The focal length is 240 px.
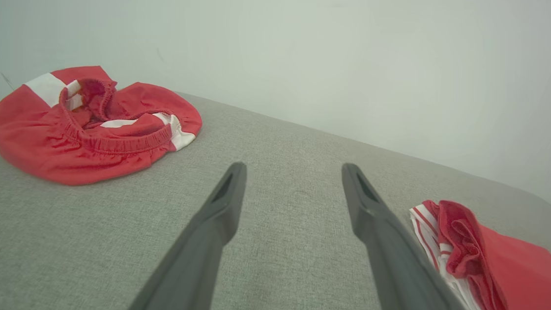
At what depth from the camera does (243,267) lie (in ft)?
0.654

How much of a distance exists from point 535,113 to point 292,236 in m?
0.870

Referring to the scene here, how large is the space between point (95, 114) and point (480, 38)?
0.830 meters

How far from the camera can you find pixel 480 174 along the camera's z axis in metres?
0.729

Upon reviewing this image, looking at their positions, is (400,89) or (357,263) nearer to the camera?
(357,263)

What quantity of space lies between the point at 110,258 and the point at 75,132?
145 mm

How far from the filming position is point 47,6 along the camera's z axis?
570 millimetres

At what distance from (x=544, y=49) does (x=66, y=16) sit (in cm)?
122.1

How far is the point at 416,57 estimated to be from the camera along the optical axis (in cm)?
58.8

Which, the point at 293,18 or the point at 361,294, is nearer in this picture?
the point at 361,294

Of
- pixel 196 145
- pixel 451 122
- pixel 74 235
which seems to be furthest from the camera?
pixel 451 122

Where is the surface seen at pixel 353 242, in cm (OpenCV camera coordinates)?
(8.2, 9.2, 24.1)

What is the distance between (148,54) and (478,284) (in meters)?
0.762

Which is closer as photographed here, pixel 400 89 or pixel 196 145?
pixel 196 145

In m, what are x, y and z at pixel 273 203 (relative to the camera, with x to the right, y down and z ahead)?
(-0.002, 0.054, 0.262)

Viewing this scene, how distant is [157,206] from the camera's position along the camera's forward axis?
9.00 inches

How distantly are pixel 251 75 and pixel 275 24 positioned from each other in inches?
5.32

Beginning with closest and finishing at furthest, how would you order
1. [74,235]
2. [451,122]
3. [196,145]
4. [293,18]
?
1. [74,235]
2. [196,145]
3. [293,18]
4. [451,122]

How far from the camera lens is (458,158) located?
70.7cm

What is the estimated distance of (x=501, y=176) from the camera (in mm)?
728

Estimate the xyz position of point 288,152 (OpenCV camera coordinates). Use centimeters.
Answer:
(2.0, -0.4, 36.0)

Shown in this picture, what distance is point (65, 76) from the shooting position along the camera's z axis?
1.064ft

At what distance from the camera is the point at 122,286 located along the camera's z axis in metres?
0.170
